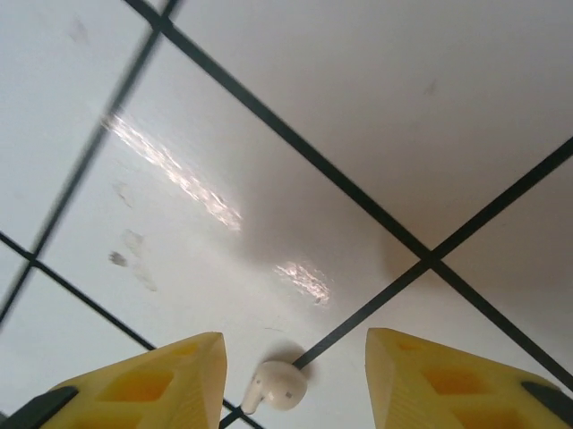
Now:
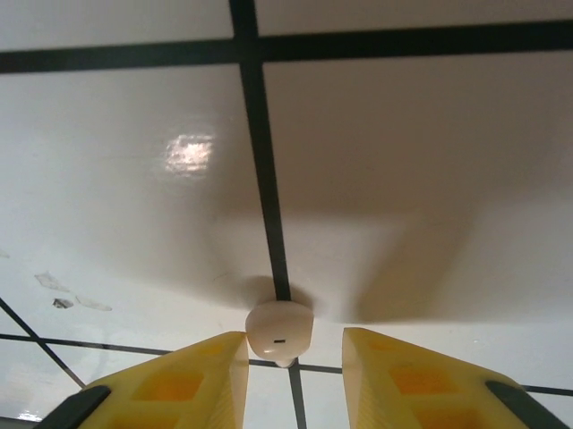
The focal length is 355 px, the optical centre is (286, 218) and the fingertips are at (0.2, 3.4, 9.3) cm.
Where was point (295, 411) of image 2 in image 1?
out of view
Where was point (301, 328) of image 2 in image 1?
[299, 394]
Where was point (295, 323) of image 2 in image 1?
[296, 385]
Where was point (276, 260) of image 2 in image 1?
[318, 346]
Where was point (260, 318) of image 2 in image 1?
[279, 371]
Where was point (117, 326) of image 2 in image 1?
[148, 310]
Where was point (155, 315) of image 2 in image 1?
[186, 318]
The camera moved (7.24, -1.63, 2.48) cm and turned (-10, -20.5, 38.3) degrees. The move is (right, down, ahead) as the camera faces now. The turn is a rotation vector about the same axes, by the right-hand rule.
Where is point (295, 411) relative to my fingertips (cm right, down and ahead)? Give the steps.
Same point in image 1: out of view, so can't triangulate
Depth by eye ≈ 14.5 cm
Right of the camera = (x - centre x) * depth / focal length = (295 - 286) * 14.5 / 355 = 0.4 cm
Down from the camera = (y - centre y) * depth / focal length = (411 - 218) * 14.5 / 355 = 7.9 cm
Offset = (right, down, depth) - fingertips = (0.4, 7.9, 14.5) - (0.2, 3.4, 9.3) = (0.2, 4.5, 5.2) cm
Between the fingers? no
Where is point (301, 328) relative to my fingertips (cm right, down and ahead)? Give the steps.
Same point in image 1: (299, 394)
Lens distortion: small
Without the rotation = (299, 394) rotated by (10, 20.5, -38.3) degrees = (517, 253)
Disparity in x = 517 - 301 = 216 px
Pixels from centre = 517 - 286 = 231 px
Depth = (focal length * move right - pixels from centre * move ahead) / disparity = (355 * 7.24 - 231 * 2.48) / 216 = (2570.2 - 572.88) / 216 = 1997.32 / 216 = 9.2 cm
Right of the camera = (x - centre x) * depth / focal length = (301 - 286) * 9.2 / 355 = 0.4 cm
Down from the camera = (y - centre y) * depth / focal length = (328 - 218) * 9.2 / 355 = 2.9 cm
Offset = (right, down, depth) - fingertips = (0.4, 2.9, 9.2) - (0.2, 3.4, 9.3) = (0.2, -0.5, -0.1) cm
Between the fingers? yes
